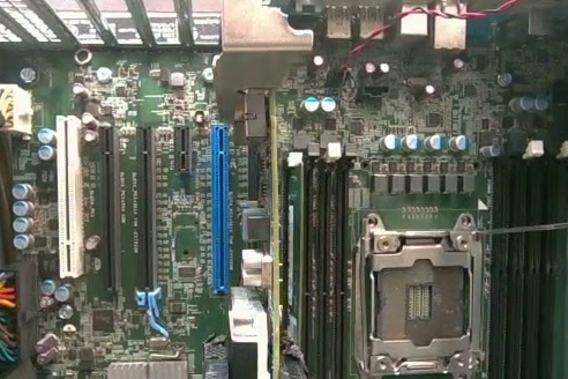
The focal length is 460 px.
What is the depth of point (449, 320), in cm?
26.5
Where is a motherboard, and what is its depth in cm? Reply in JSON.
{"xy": [141, 192], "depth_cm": 25.4}
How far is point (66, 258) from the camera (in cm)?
24.2
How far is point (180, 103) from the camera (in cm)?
25.4
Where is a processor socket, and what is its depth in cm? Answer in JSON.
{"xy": [418, 294], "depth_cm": 26.4}
